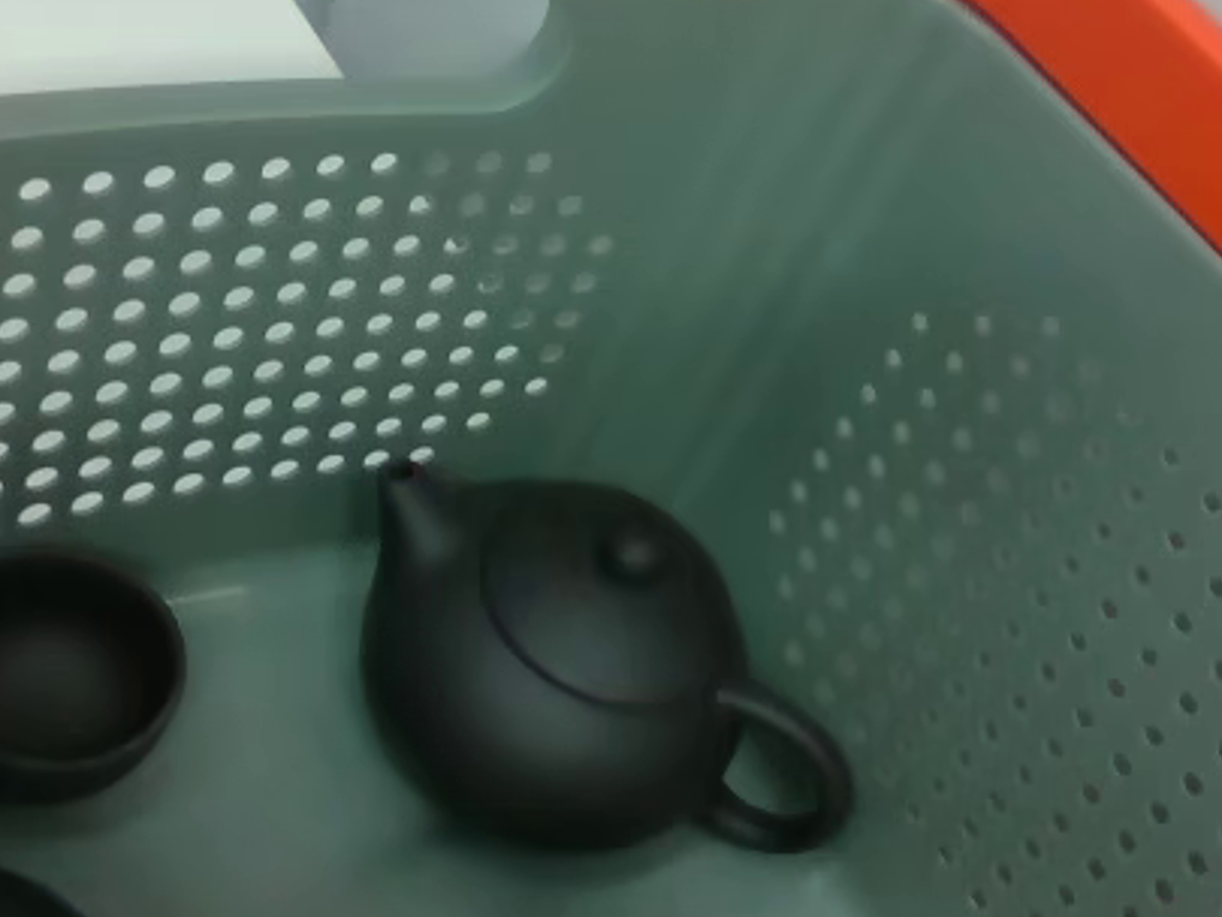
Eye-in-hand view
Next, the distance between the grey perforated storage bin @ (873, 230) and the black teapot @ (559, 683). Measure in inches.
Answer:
4.2 in
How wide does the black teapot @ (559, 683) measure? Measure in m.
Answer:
0.082 m
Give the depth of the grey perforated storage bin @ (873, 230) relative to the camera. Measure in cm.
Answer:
35.0 cm
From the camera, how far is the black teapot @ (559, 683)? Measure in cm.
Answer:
34.9 cm
